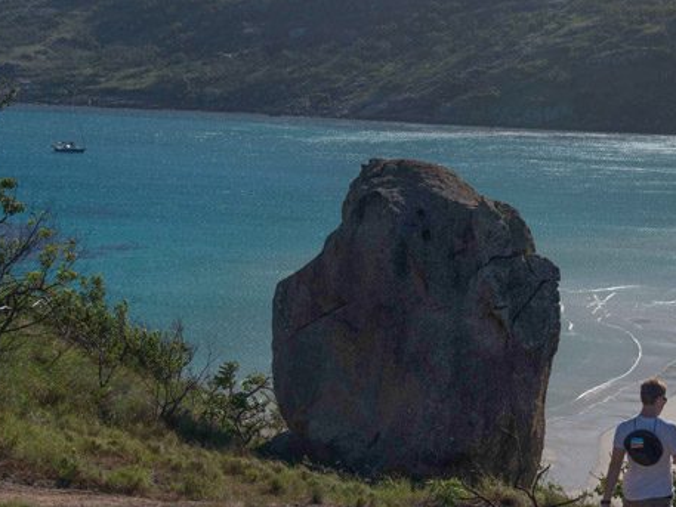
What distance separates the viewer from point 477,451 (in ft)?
41.5

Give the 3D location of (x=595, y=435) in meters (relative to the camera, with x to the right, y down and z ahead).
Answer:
(4.00, 2.83, 19.56)

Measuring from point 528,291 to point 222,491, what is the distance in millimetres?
4428

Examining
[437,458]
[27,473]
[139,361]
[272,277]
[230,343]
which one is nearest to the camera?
[27,473]

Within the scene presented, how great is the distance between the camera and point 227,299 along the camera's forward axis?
3302cm

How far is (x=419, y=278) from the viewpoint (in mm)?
13373

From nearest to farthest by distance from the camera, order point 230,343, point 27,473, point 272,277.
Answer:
point 27,473
point 230,343
point 272,277

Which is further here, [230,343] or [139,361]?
[230,343]

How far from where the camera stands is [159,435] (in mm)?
12856

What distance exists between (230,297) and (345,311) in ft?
64.7

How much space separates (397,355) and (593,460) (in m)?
6.25

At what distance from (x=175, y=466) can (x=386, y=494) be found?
1.86 metres

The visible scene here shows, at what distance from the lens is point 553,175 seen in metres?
67.9

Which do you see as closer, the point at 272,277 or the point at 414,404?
the point at 414,404

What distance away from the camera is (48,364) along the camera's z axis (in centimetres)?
1524

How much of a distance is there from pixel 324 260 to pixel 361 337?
1048 mm

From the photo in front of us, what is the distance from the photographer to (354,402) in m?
13.3

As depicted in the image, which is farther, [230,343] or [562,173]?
[562,173]

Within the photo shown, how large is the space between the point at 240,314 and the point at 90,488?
20857 mm

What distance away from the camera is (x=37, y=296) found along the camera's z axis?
15.9m

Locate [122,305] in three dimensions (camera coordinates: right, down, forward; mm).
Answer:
(-2914, 699, 17498)

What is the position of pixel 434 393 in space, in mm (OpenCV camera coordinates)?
(976, 1423, 12850)

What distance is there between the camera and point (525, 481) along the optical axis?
12849mm
